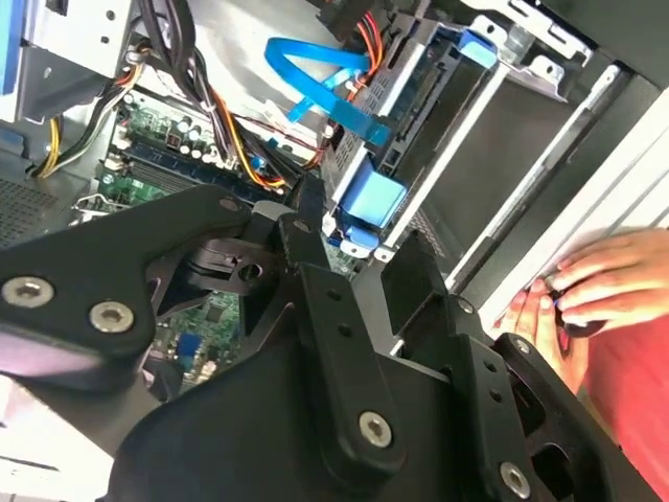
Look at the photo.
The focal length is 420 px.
Q1. What's the distance from my viewpoint to pixel <30, 101>? Use centimeters.
A1. The depth is 18.7 centimeters.

Q2. What's the distance from my viewpoint to pixel <422, 339>? Use centimeters.
A2. The depth is 12.0 centimeters.

Q3. What's the distance from my viewpoint to pixel <622, 20>? Use centimeters.
A3. The depth is 16.9 centimeters.

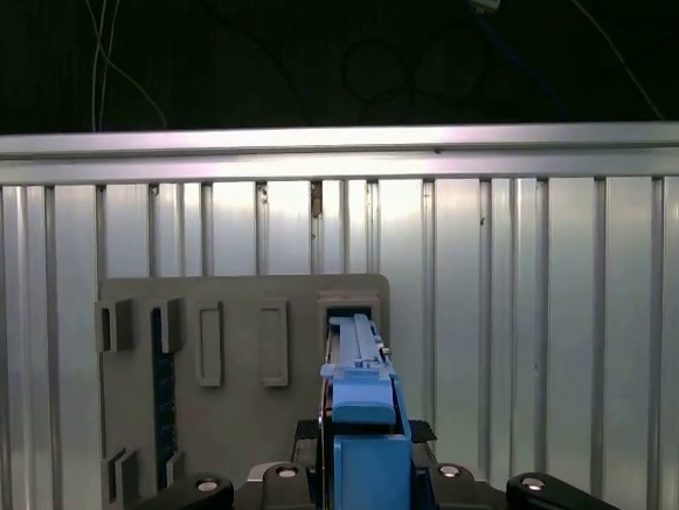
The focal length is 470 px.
Q4. What's the distance from my viewpoint to pixel <619, 402>? Use centimeters.
A4. The depth is 32.7 centimeters.

Q5. What's the distance from my viewpoint to pixel <449, 367>? Use centimeters.
A5. The depth is 33.0 centimeters.

Q6. What's the distance from my viewpoint to pixel <408, 110>? Use centimeters.
A6. The depth is 115.5 centimeters.

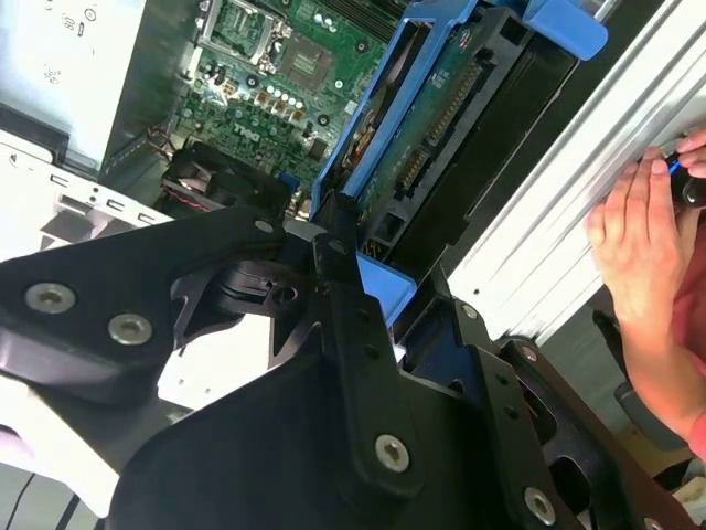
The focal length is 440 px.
Q7. What's the distance from my viewpoint to pixel <472, 160>? Use centimeters.
A7. The depth is 12.1 centimeters.

Q8. What's the distance from my viewpoint to pixel <664, 354>? Use centimeters.
A8. The depth is 56.7 centimeters.

Q9. What's the distance from my viewpoint to pixel <377, 372>? Use centimeters.
A9. The depth is 8.0 centimeters.

